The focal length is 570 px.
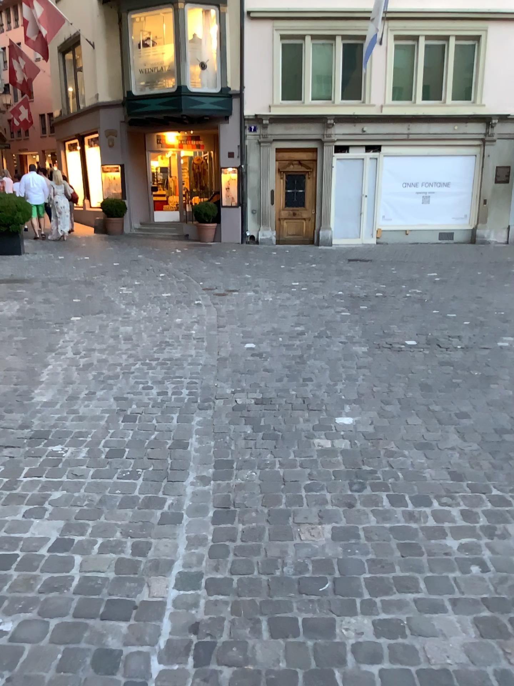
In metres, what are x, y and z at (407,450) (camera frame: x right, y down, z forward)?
(0.76, 0.57, 2.84)

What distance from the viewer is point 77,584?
6.23ft

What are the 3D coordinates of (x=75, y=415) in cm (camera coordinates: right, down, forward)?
(-105, 46, 330)

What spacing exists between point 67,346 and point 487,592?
12.2 feet

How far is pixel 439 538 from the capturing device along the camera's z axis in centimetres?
211

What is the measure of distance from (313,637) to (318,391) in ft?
6.98

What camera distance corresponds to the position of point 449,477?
2.56 m

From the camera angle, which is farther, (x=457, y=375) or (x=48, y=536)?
(x=457, y=375)

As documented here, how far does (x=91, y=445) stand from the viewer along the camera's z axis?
9.61ft

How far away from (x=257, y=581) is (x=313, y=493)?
0.62 m

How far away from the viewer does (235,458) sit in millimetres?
2818

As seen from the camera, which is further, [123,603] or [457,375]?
[457,375]

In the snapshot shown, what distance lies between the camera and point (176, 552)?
2.08 m

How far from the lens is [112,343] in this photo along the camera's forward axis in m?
4.76

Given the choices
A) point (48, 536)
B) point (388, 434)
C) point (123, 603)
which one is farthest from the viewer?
point (388, 434)

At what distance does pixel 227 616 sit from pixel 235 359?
2745 millimetres

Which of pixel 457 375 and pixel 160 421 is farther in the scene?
pixel 457 375

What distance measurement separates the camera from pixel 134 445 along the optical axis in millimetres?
2947

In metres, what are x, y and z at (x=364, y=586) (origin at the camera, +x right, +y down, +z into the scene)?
(0.36, 0.83, 1.87)

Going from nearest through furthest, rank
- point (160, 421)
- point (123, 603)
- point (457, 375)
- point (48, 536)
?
1. point (123, 603)
2. point (48, 536)
3. point (160, 421)
4. point (457, 375)

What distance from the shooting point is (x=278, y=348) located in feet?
15.4

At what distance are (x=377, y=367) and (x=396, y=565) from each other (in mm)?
2328

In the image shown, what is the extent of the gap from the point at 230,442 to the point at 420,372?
1.71m
